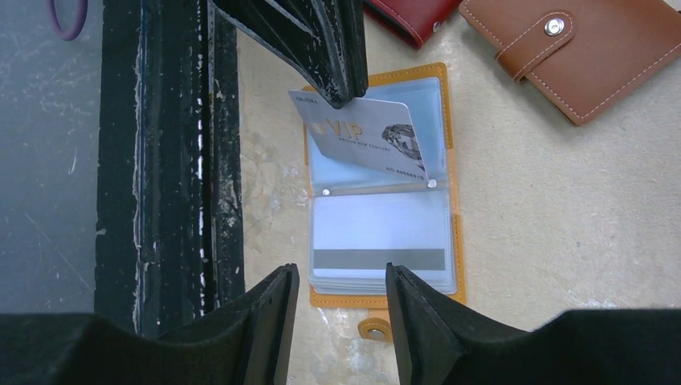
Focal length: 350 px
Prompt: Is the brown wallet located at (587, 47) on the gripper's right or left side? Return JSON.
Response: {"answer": "right"}

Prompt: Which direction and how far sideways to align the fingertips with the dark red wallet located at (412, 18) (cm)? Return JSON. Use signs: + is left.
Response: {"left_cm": -4.7}

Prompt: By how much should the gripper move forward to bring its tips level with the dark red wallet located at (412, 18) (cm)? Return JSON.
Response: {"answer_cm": 15.9}

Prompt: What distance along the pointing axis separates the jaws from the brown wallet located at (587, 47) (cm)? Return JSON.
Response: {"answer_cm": 10.9}

